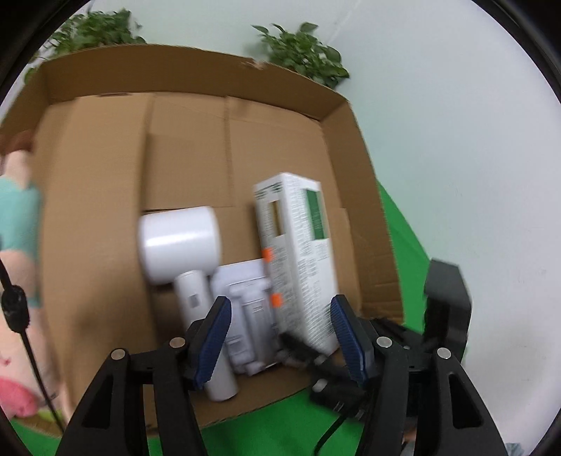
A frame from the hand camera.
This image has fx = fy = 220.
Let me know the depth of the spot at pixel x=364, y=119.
about 26.9 inches
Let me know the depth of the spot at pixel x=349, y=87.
about 27.3 inches
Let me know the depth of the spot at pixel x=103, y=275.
about 5.3 inches
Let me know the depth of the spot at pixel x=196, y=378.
about 2.5 inches
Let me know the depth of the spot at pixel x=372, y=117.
about 25.5 inches
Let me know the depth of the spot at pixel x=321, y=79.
about 27.6 inches
